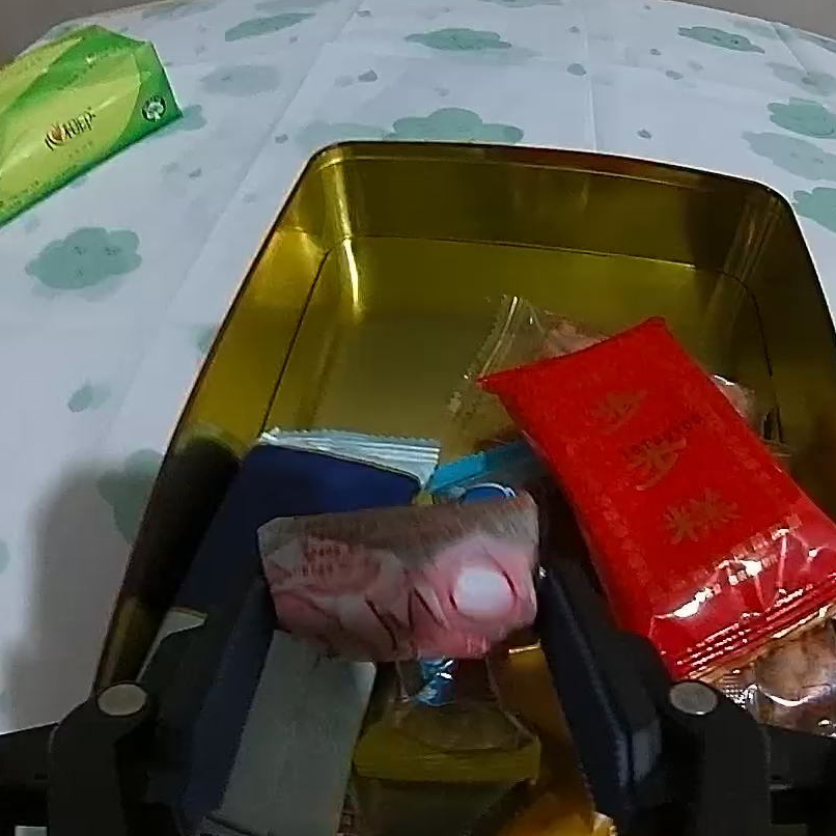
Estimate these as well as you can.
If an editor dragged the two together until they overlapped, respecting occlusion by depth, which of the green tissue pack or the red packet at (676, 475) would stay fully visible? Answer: the red packet
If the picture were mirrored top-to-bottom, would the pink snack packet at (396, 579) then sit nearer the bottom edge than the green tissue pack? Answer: no
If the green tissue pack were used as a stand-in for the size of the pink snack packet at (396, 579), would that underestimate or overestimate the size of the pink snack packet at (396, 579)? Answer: overestimate
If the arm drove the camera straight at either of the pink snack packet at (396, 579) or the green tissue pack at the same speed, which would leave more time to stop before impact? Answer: the green tissue pack
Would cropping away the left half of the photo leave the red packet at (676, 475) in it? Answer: yes
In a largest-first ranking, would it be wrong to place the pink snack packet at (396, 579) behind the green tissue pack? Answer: no
